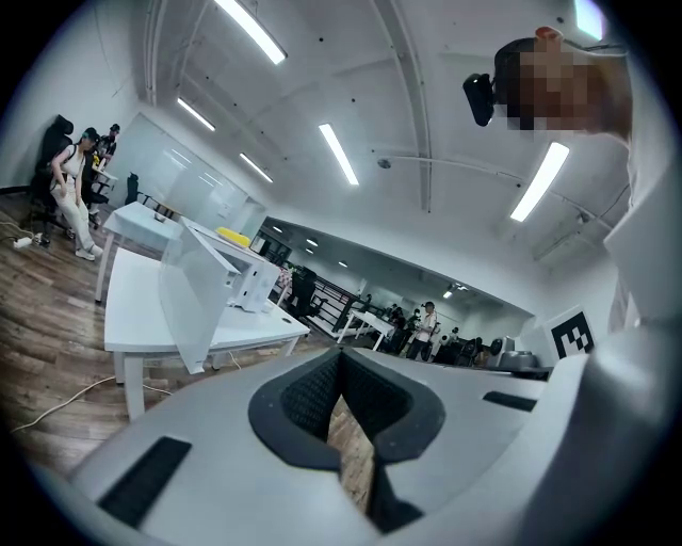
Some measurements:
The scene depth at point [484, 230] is 2.58 meters.
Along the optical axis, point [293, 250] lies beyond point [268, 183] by 1.13 meters.
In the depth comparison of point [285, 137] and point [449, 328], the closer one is point [285, 137].
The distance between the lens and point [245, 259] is 0.61 meters.
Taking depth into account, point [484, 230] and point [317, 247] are 5.16 meters apart.
